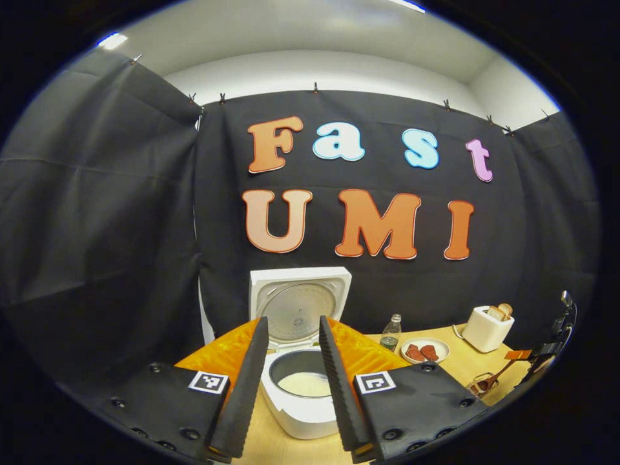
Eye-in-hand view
The depth of point column 262, row 205 is 0.897 m.
The Euclidean distance from point column 262, row 205 to point column 286, row 377 measures 0.769 m.
The z-distance from the camera to point column 306, row 388 is 0.410 m.
